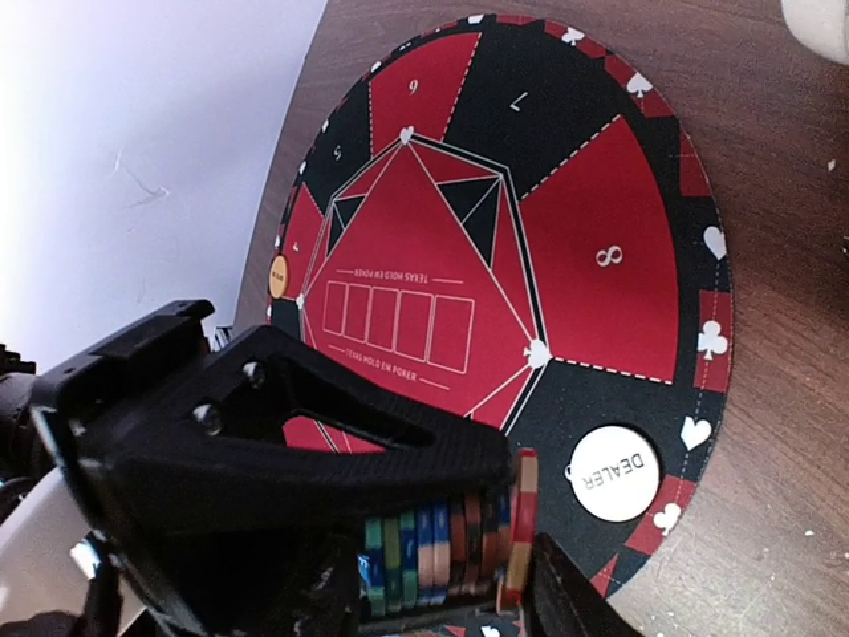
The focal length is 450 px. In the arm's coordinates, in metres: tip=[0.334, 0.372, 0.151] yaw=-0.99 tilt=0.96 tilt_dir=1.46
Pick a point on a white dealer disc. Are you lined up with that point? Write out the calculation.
White dealer disc: pixel (614, 470)
Spot straight below the gripper: (438, 556)
Error right in the picture ≈ -0.022 m, after correcting for the viewing angle (in raw pixels, the point is right of the landing spot)
Error up in the picture ≈ -0.006 m, after correcting for the viewing angle (in raw pixels, the point is above the landing spot)
Picture right, in the arm's axes = (cos(yaw), sin(yaw)) = (cos(-0.99), sin(-0.99)) = (0.549, -0.836)
Picture up, in the arm's axes = (-sin(yaw), cos(yaw)) = (0.836, 0.549)
Move = error right · picture right + error up · picture up = -0.022 · (0.549, -0.836) + (-0.006) · (0.836, 0.549) = (-0.017, 0.015) m
Goal = tip + move = (0.334, 0.372) + (-0.017, 0.015) = (0.317, 0.387) m
Length of the move = √((-0.017)² + 0.015²) = 0.023 m
Lined up (within 0.02 m)? 0.023 ≥ 0.02, so no
